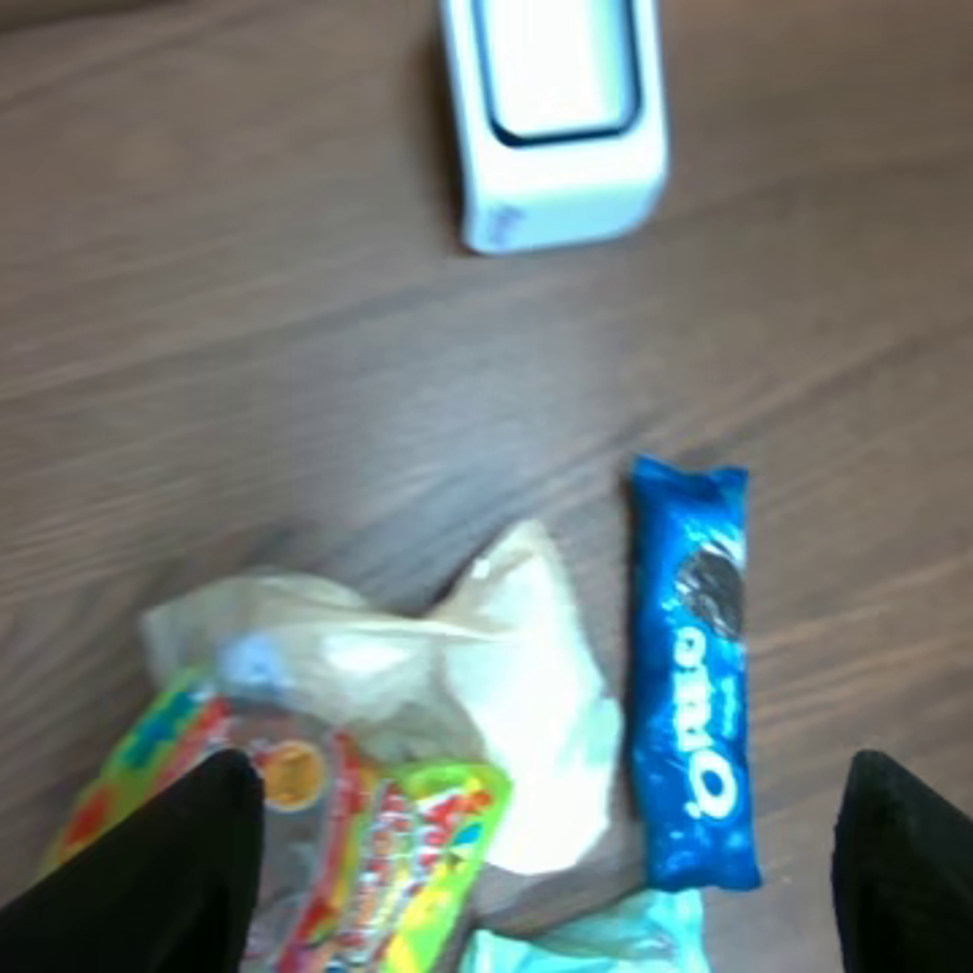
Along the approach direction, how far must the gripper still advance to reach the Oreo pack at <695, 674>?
24.7 centimeters.
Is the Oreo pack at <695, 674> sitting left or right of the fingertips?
Right.
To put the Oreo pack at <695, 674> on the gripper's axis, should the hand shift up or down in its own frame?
Down.
